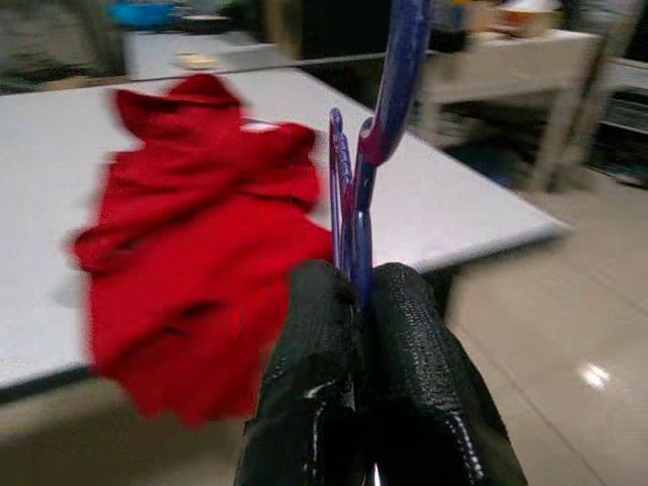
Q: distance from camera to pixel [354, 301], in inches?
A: 3.0in
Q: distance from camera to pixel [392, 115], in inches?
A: 2.4in
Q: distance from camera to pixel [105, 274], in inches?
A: 10.9in
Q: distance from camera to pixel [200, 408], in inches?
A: 9.3in
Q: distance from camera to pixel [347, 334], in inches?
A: 2.6in
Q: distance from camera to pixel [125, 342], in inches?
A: 8.9in
